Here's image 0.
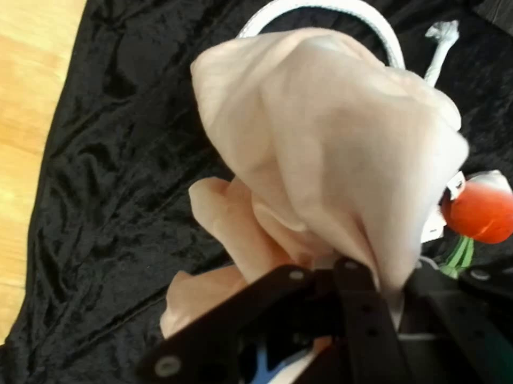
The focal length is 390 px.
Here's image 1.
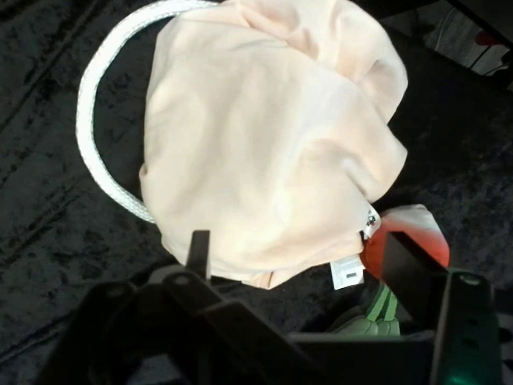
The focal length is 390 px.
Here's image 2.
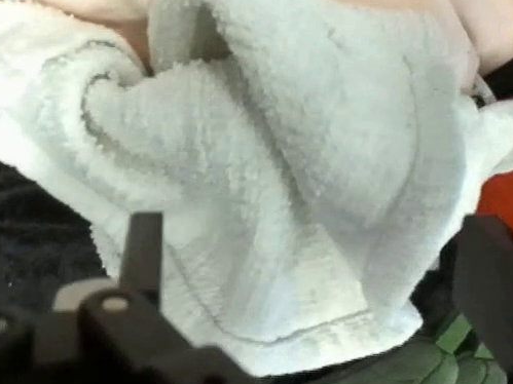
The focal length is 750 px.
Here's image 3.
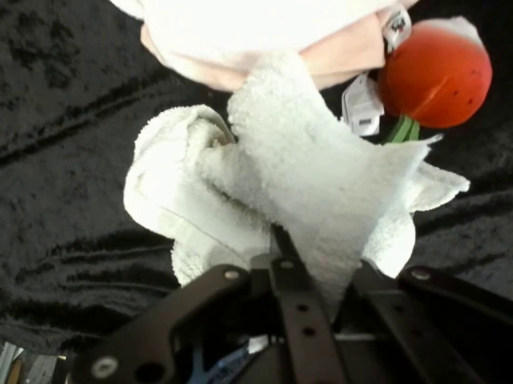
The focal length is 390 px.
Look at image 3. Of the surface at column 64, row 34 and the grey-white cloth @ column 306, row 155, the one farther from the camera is the surface at column 64, row 34.
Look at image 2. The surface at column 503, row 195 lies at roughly 288 mm from the camera.
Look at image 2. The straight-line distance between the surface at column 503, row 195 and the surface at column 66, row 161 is 162 mm.
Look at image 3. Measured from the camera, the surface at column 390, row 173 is 150 mm away.
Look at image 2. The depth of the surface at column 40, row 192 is 319 mm.
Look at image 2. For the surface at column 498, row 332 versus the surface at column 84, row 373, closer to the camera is the surface at column 84, row 373.
